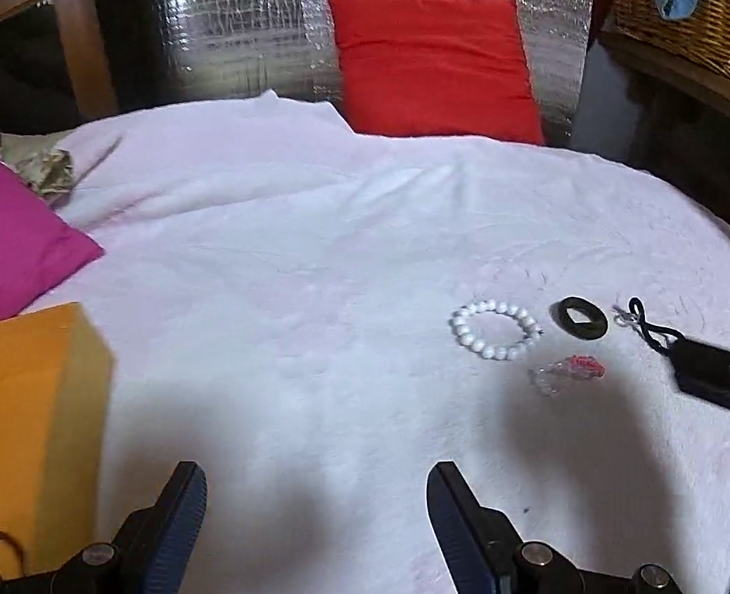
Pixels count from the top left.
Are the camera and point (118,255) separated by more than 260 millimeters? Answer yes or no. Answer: yes
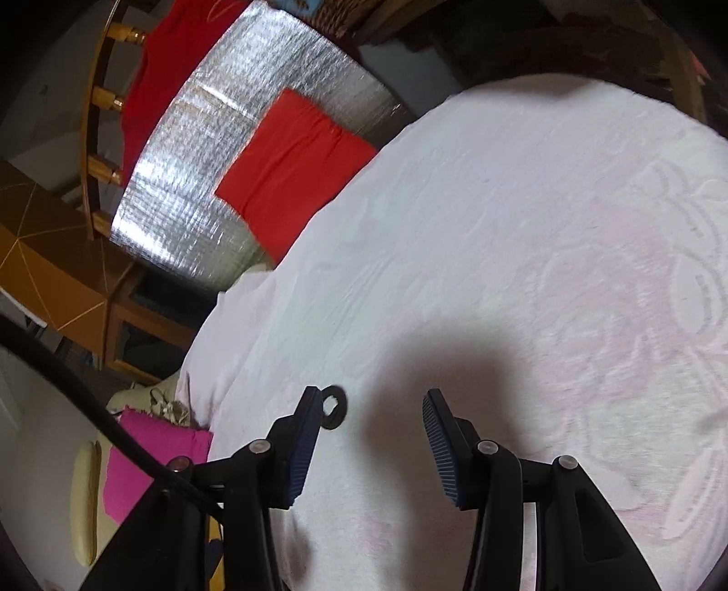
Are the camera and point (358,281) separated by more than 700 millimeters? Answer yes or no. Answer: no
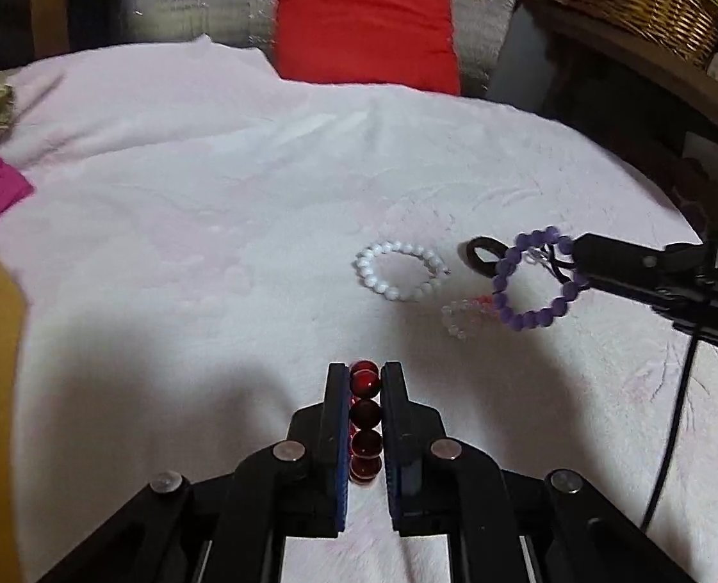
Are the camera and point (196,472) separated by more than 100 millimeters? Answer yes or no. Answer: yes
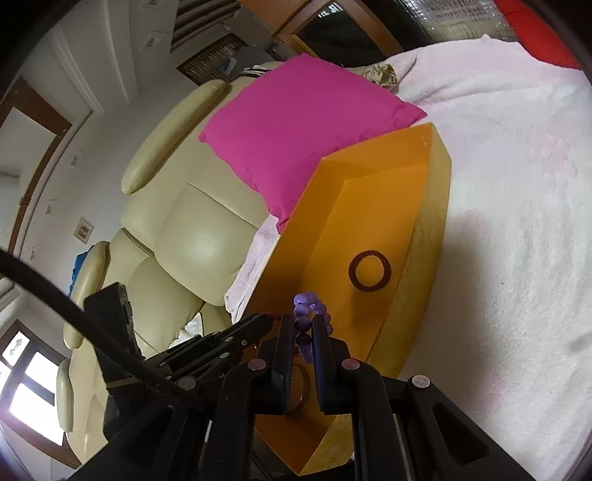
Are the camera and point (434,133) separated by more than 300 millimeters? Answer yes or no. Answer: no
